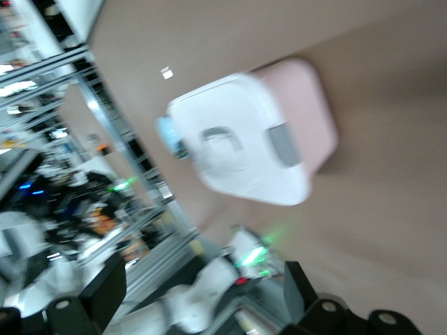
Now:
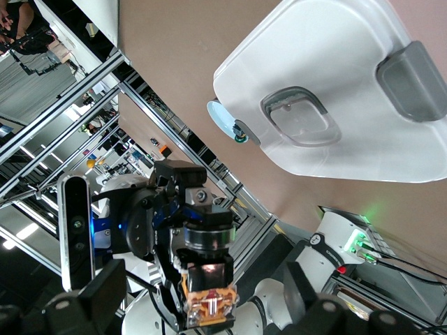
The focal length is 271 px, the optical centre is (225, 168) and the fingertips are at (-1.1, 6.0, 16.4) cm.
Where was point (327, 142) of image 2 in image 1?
[239, 169]
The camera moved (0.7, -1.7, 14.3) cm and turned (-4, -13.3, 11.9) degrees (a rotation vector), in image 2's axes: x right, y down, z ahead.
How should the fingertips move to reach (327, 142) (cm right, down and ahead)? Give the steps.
Same point in image 1: (239, 169)
Lens distortion: small, but the parallax is too slight for a reliable depth
Estimated depth ~ 34.8 cm
Right of the camera = (x - centre x) * depth / focal length = (327 - 225) * 34.8 / 271 = 13.1 cm
Down from the camera = (y - centre y) * depth / focal length = (142 - 168) * 34.8 / 271 = -3.3 cm
Offset = (right, down, depth) - fingertips = (13.1, -3.3, 34.8) - (-1.1, 6.0, 16.4) = (14.2, -9.3, 18.4) cm
Would closing now pinch that exact spot? no
